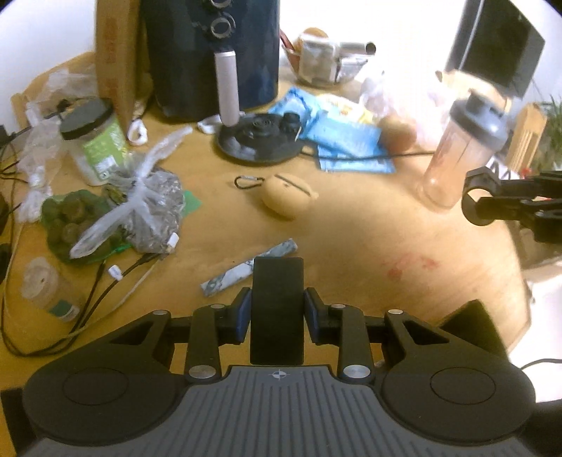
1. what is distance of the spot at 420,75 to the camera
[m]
About 0.382 m
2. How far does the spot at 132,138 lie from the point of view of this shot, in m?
About 0.394 m
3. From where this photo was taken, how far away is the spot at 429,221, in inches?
About 12.7 in
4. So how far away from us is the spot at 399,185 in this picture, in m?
About 0.359 m
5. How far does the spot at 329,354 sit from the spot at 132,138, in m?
About 0.451 m
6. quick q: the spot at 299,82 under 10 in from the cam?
Nope
